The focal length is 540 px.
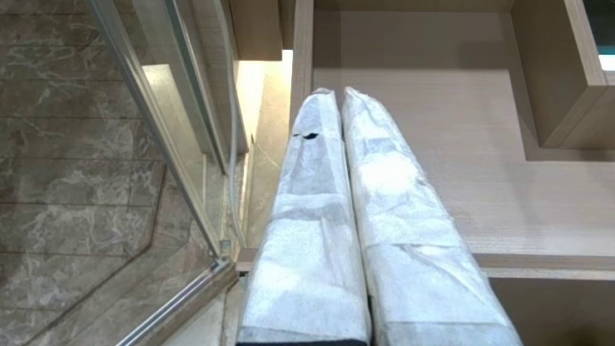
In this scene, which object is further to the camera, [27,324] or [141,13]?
[27,324]

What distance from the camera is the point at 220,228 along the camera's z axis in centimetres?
74.2

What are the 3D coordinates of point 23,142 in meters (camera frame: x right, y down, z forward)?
(-0.443, -0.048, 0.827)

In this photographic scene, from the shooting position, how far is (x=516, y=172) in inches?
21.95

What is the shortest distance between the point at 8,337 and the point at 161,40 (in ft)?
1.548

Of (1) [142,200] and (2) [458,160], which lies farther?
(1) [142,200]

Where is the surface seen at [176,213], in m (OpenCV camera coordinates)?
(-0.188, 0.057, 0.777)

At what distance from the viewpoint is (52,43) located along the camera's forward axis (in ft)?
3.018

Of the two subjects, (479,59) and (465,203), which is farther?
(479,59)

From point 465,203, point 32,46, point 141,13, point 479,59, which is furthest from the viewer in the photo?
point 32,46

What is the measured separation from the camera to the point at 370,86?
1.975ft

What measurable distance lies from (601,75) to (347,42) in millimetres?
270

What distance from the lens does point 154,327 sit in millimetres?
686

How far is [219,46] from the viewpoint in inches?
23.24

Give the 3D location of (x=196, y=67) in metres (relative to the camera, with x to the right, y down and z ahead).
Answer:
(-0.122, -0.116, 0.583)

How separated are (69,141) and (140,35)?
1.646 feet

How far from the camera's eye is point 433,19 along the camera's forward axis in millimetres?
646

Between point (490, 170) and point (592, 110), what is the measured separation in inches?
4.29

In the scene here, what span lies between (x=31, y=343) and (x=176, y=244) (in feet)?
0.705

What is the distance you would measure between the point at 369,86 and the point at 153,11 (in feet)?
0.850

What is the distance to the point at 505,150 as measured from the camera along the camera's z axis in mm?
568

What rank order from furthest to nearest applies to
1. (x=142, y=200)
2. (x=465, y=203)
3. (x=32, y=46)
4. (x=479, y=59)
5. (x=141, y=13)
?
1. (x=32, y=46)
2. (x=142, y=200)
3. (x=479, y=59)
4. (x=465, y=203)
5. (x=141, y=13)

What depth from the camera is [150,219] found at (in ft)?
2.531
